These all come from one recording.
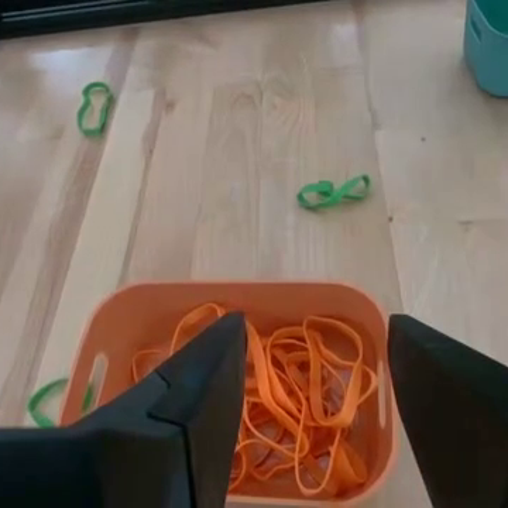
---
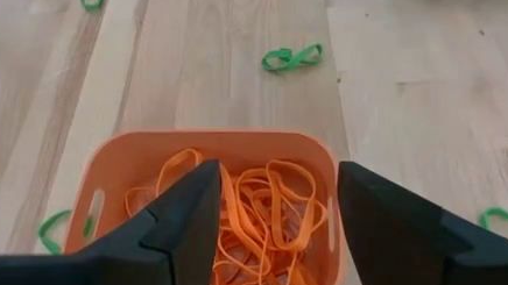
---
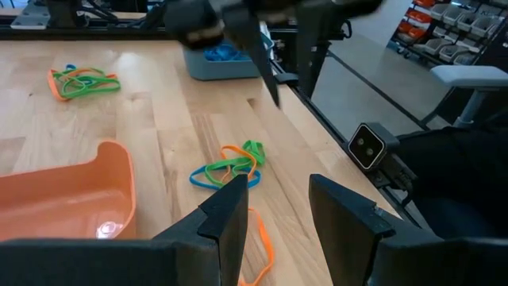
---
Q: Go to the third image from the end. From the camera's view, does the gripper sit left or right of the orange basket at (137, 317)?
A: Right
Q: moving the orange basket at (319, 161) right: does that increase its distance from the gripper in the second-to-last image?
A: Yes
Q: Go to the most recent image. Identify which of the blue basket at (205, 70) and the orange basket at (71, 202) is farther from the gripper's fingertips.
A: The blue basket
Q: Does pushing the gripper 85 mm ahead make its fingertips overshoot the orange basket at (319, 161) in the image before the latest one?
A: No
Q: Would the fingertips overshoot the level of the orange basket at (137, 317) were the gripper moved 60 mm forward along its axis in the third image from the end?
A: No
